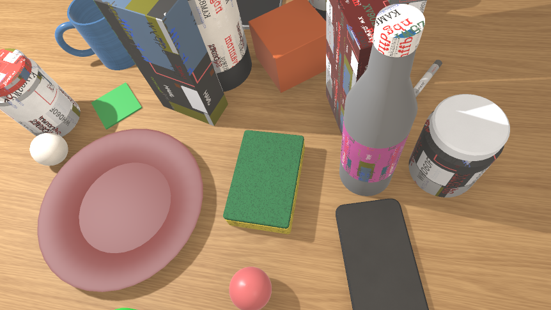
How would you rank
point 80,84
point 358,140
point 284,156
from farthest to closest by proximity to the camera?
point 80,84 > point 284,156 > point 358,140

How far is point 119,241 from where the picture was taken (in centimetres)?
43.2

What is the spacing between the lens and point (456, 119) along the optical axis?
344 millimetres

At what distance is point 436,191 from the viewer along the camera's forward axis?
1.321 ft

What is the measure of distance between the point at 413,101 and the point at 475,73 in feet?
0.816

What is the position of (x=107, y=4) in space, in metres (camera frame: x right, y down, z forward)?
(-0.161, -0.144, 0.356)

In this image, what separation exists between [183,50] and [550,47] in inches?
18.35

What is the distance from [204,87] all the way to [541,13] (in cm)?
47.1

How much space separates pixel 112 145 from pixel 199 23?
0.199m

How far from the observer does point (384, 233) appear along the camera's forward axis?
0.398m

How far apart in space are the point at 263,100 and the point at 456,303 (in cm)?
32.4

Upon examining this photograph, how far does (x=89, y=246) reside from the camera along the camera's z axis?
0.433 metres

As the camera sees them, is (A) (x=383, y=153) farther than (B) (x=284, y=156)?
No

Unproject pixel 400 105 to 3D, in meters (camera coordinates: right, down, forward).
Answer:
(0.096, -0.038, 0.288)

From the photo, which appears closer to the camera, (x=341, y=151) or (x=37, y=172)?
(x=341, y=151)

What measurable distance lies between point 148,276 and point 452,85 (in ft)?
1.415

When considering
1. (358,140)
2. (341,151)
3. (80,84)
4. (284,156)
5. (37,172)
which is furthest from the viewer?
(80,84)

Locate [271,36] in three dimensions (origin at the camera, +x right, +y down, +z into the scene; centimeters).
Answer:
(-0.4, -14.7, 46.4)

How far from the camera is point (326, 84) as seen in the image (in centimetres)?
47.2

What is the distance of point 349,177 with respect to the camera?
1.328 feet

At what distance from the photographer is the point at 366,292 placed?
0.373 meters

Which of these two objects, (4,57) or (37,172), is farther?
(37,172)

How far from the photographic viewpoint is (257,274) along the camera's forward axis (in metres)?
0.365
